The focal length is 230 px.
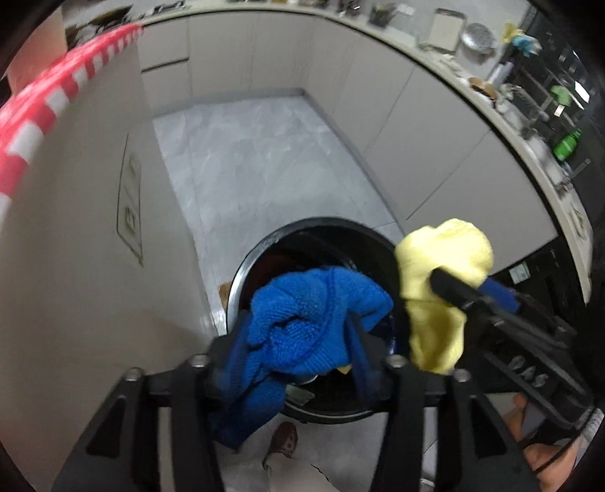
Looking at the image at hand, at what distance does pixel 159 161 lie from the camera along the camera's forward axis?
1.575ft

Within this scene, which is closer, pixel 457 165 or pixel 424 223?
pixel 457 165

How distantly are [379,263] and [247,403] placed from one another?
0.291 meters

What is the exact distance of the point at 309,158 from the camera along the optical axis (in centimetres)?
129.9

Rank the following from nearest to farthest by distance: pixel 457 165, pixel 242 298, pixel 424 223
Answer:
1. pixel 242 298
2. pixel 457 165
3. pixel 424 223

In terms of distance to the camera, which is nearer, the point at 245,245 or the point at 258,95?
the point at 245,245

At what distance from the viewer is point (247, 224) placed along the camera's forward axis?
105.2 cm

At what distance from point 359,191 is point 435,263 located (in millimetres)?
1207

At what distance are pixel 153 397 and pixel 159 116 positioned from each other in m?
1.909

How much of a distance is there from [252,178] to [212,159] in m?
0.282

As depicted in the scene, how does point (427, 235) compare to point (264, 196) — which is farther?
point (264, 196)

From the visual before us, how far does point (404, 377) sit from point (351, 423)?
3.237 feet

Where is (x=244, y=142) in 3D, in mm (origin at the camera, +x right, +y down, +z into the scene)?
(-305, -704, 1270)

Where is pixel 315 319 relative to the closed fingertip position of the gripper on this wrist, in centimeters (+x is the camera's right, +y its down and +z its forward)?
(1.1, -0.4, -1.6)

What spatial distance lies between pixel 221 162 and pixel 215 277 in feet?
2.188

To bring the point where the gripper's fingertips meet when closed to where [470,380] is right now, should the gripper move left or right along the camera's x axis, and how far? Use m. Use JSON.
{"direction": "right", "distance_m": 0.065}

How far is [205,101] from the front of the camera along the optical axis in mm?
1359

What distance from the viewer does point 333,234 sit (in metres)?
0.312

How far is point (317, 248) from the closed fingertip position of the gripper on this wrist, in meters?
0.209

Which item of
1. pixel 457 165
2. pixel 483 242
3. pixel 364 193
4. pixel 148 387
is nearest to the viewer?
pixel 148 387

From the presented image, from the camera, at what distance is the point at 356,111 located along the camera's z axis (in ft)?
3.795

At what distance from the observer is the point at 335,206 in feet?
3.892

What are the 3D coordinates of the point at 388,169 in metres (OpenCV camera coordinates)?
(0.512, -0.484, 1.125)

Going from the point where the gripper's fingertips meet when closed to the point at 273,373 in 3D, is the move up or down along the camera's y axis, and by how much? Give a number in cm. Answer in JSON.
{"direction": "down", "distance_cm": 2.4}

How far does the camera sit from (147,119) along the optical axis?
1.236 ft

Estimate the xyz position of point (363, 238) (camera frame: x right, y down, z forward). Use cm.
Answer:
(9.6, -2.7, 31.1)

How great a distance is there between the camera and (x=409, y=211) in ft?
3.584
